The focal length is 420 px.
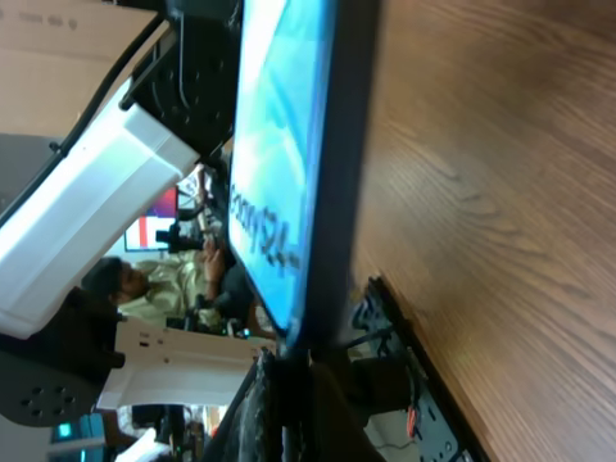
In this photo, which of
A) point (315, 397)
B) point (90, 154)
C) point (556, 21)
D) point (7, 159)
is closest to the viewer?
point (315, 397)

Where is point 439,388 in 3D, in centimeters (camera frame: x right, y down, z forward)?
(15.1, 18.1, 48.0)

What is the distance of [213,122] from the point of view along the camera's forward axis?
25.6 centimetres

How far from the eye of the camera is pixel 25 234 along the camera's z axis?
26.6cm

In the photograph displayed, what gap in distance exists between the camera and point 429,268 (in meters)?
0.50

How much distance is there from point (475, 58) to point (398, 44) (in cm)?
16.4

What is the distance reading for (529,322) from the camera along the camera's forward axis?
1.204 feet

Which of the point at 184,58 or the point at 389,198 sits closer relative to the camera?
the point at 184,58

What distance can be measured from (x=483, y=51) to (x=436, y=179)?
0.14m

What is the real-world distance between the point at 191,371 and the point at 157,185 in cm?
18.3

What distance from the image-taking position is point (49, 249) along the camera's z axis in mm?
275

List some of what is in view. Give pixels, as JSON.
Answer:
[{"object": "phone", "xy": [282, 168]}]

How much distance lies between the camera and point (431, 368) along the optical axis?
0.49 metres

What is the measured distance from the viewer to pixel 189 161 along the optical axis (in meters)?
0.27

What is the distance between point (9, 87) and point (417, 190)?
0.72 m

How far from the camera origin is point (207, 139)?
26.4 centimetres

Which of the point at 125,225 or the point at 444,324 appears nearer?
the point at 125,225

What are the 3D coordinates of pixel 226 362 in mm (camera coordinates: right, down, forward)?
(-76, 123, 388)
